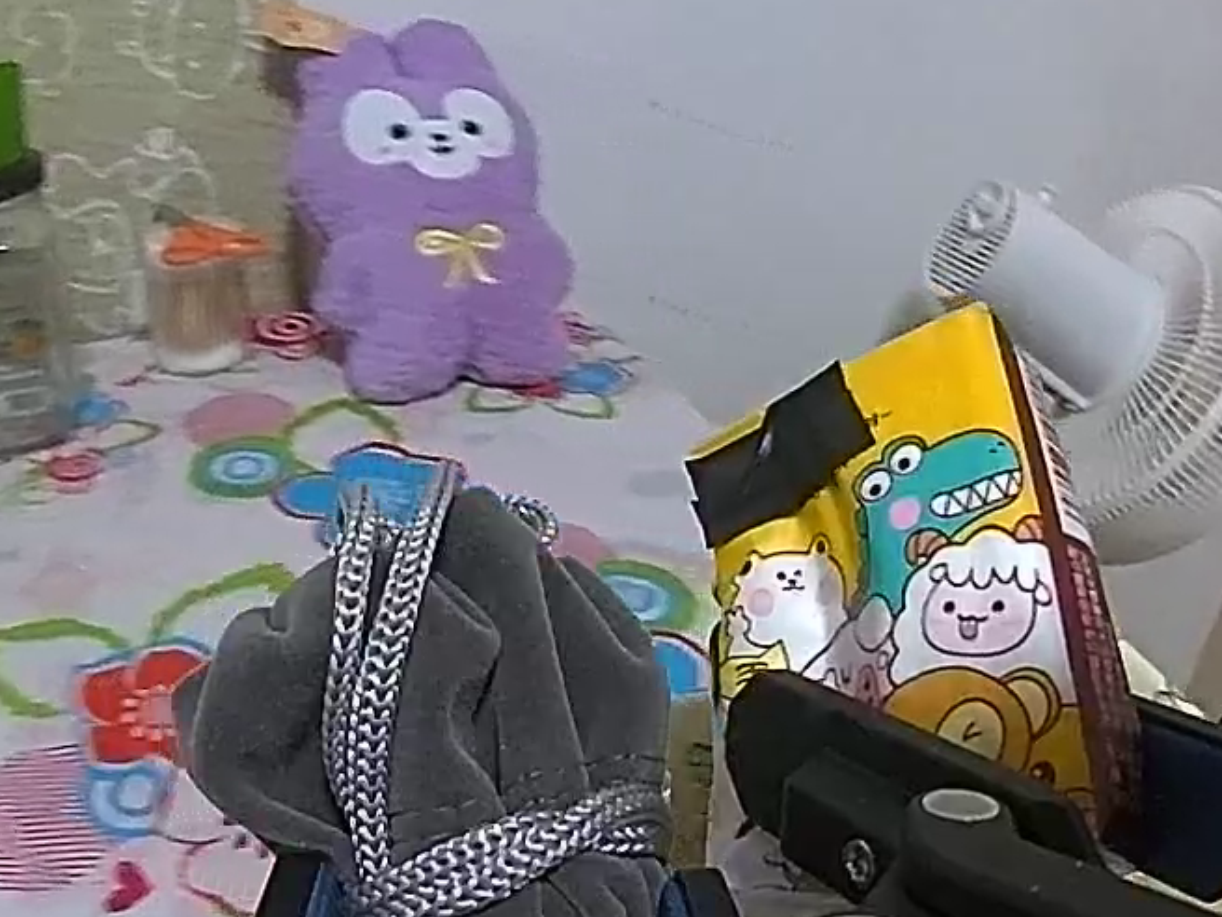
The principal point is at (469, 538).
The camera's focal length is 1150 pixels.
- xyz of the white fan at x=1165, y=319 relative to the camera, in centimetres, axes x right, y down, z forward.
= [45.8, -18.6, 66.6]
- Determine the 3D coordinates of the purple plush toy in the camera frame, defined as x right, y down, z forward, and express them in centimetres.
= [-4.1, -22.7, 56.0]
